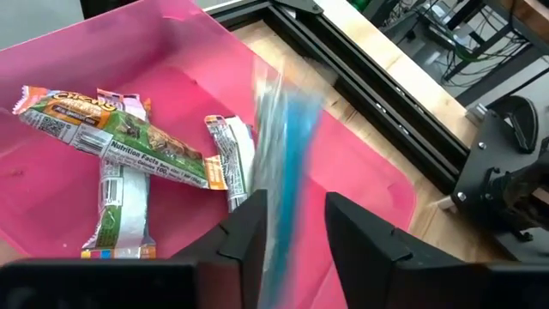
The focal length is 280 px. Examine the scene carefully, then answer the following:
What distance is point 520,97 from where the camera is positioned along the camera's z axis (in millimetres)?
414

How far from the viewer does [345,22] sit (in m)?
0.43

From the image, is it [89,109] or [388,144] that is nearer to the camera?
[89,109]

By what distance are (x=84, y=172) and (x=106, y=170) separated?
1.34 inches

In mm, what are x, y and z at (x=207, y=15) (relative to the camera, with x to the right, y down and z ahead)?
(-57, -116, 227)

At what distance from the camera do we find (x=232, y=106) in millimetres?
271

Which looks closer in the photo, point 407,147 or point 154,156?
point 154,156

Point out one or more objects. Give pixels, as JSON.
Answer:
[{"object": "blurred blue-and-white bar", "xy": [287, 163]}]

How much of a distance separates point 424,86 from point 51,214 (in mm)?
476

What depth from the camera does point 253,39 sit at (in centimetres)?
33.5

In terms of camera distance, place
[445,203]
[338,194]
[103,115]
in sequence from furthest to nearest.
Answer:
[445,203]
[103,115]
[338,194]

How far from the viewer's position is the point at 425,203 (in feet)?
1.03

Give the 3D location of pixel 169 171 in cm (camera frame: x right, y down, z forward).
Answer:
(-7.3, 1.0, 18.7)

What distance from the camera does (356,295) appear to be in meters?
0.08

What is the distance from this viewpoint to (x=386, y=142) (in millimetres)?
337

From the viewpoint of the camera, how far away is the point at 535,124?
384 millimetres

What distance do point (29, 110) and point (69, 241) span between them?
0.285 ft

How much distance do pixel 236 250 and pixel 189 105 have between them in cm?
22.2
